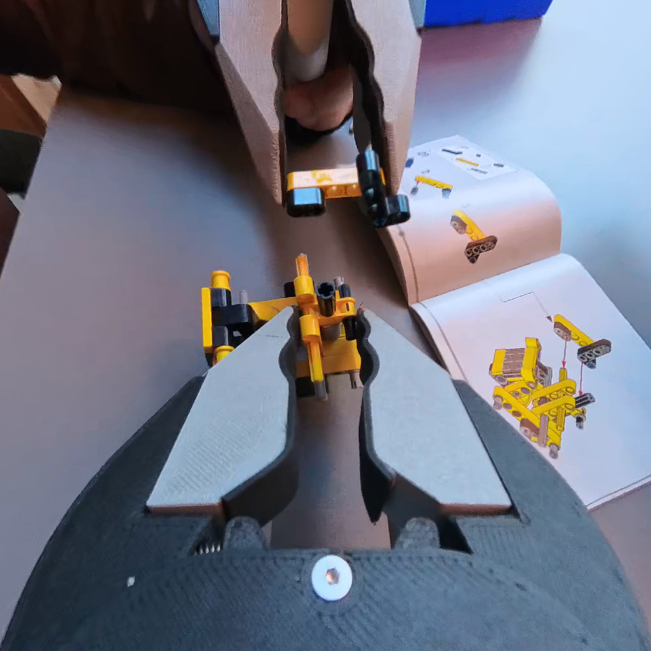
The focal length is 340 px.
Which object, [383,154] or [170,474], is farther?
[383,154]

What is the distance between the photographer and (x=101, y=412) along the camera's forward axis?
0.551 feet

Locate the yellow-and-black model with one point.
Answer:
(322, 333)

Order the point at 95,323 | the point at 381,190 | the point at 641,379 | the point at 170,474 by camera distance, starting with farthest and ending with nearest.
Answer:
the point at 95,323
the point at 641,379
the point at 381,190
the point at 170,474

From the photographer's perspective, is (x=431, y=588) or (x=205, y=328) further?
(x=205, y=328)

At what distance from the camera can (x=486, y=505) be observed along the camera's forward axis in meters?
0.061

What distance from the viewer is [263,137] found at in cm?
13.5

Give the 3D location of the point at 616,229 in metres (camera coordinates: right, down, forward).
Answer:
(0.182, -0.059, 0.215)

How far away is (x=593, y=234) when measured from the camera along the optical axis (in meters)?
0.213

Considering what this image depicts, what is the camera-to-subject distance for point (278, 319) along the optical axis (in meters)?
0.121

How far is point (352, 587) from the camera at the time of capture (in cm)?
4.7

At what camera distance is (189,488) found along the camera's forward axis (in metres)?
0.065

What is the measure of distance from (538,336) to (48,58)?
39.2cm

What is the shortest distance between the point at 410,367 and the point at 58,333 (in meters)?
0.195

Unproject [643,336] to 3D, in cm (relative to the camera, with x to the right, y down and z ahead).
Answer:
(16.9, 0.7, 17.9)

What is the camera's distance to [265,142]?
0.136 m

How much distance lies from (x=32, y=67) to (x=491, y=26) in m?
0.394

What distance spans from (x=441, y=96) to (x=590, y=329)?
21.9cm
